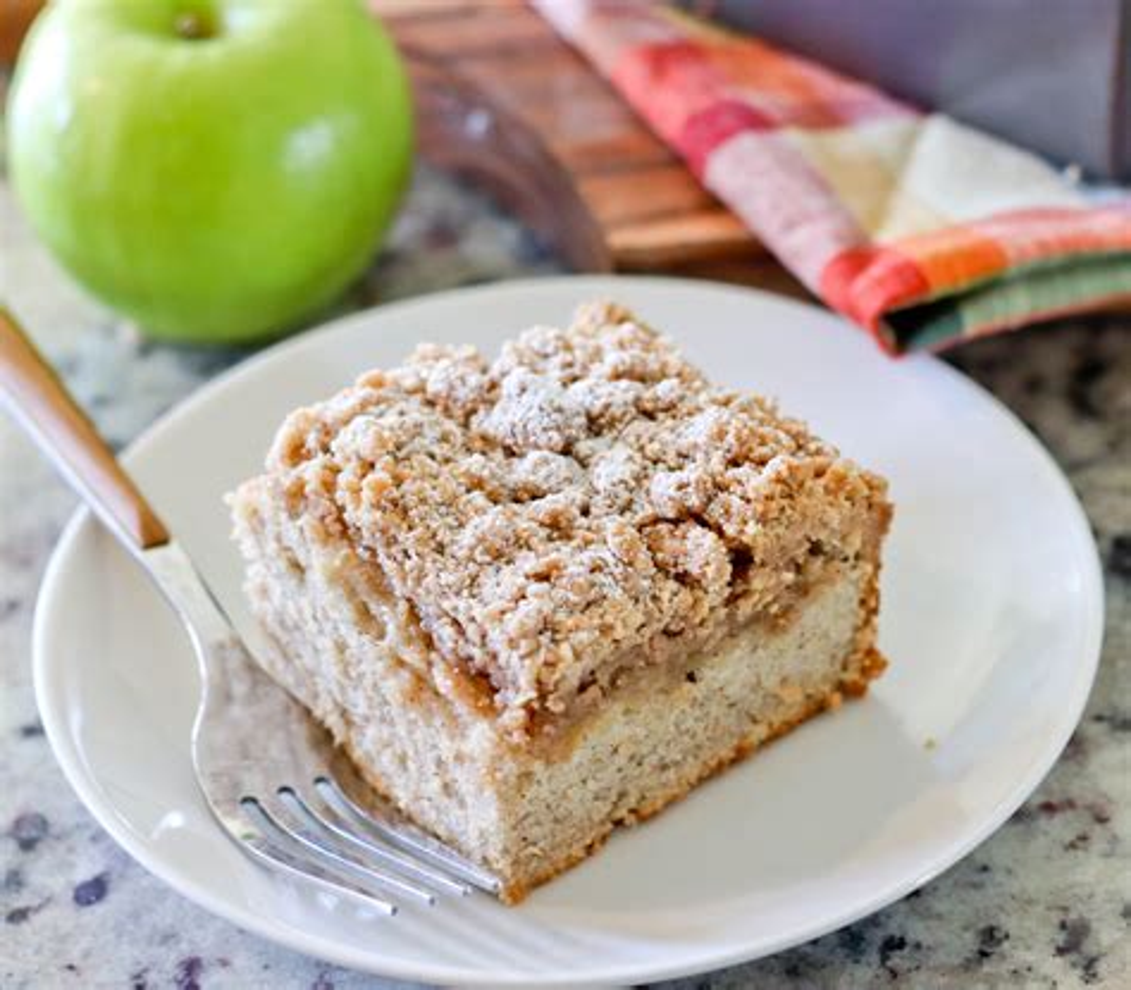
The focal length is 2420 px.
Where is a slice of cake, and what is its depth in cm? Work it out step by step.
Position in the image: (557, 583)
Endpoints: (246, 588), (876, 578)
Apparent size = sqrt((876 - 246)^2 + (588 - 578)^2) = 630 px
Real size ≈ 10.2 cm
Depth = focal length * real size / apparent size = 2420 * 10.2 / 630 = 39.2 cm
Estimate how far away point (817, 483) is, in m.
0.392
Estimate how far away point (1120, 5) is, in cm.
48.4
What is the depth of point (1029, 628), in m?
0.422
